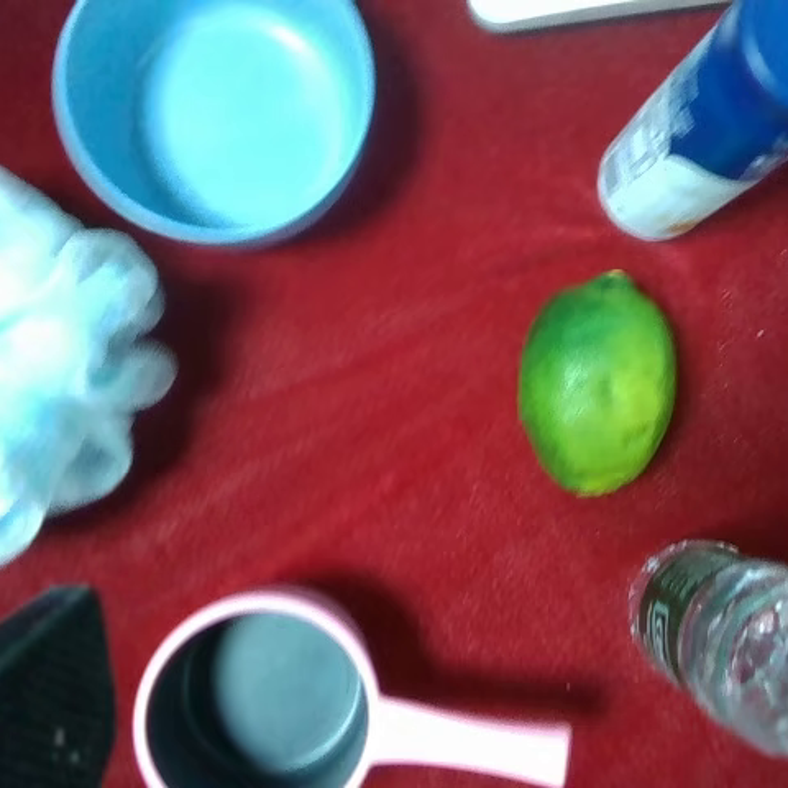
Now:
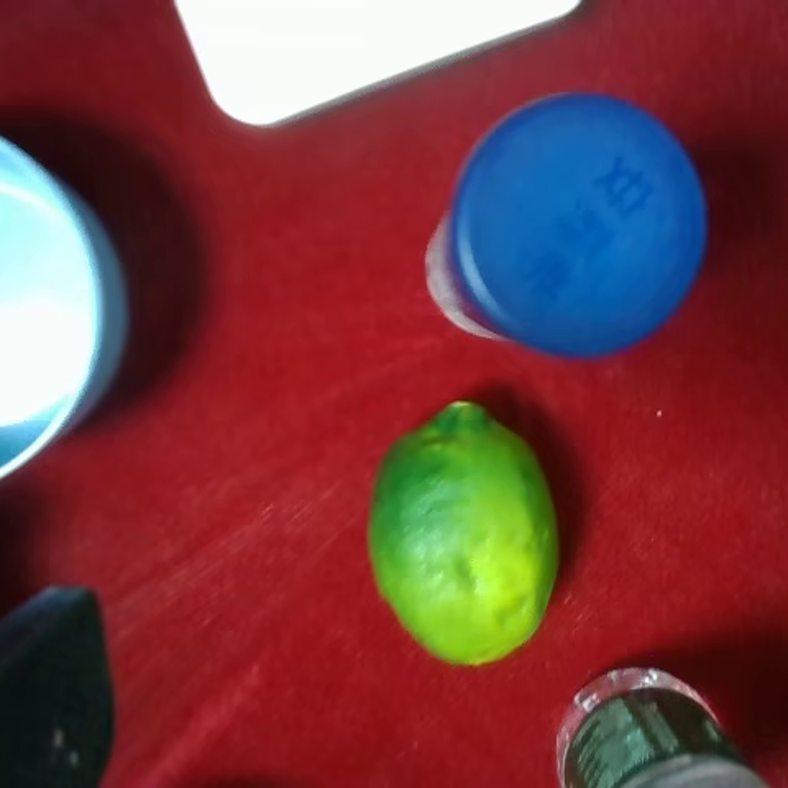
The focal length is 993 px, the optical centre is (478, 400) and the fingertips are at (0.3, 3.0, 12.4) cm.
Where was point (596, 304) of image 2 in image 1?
out of view
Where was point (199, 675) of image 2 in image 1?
[344, 471]
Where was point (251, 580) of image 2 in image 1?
[403, 400]
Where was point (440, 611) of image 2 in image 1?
[579, 421]
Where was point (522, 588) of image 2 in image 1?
[647, 418]
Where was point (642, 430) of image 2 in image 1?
[743, 346]
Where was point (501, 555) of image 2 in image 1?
[638, 383]
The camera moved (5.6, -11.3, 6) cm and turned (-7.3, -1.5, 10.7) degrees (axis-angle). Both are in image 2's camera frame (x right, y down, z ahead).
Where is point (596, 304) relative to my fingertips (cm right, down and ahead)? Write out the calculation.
In image 1: out of view, so can't triangulate
Depth by eye ≈ 18.6 cm
Right of the camera = (x − centre x) × depth / focal length = (596 − 478) × 18.6 / 993 = 2.2 cm
Down from the camera = (y − centre y) × depth / focal length = (304 − 400) × 18.6 / 993 = -1.8 cm
From the fingertips = (right, down, depth) − fingertips = (2.2, -1.8, 18.6) − (0.3, 3.0, 12.4) = (1.9, -4.8, 6.2) cm
Between the fingers? no
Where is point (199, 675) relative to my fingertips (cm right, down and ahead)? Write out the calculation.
In image 1: (344, 471)
Lens distortion: small
Corrected for the turn = (344, 471) rotated by (7.3, 1.5, -10.7) degrees = (374, 366)
Shift in y = 366 − 675 = -309 px
Pixels from centre = 366 − 400 = -34 px
Depth = (focal length × move down − pixels from centre × move ahead) / shift = (993 × (-11.3) − (-34) × 6) / (-309) = (-11220.9 − (-204)) / (-309) = -11016.9 / (-309) = 35.7 cm
Right of the camera = (x − centre x) × depth / focal length = (199 − 478) × 35.7 / 993 = -10.0 cm
Down from the camera = (y − centre y) × depth / focal length = (675 − 400) × 35.7 / 993 = 9.9 cm
From the fingertips = (right, down, depth) − fingertips = (-10.0, 9.9, 35.7) − (0.3, 3.0, 12.4) = (-10.3, 6.9, 23.3) cm
Between the fingers? no
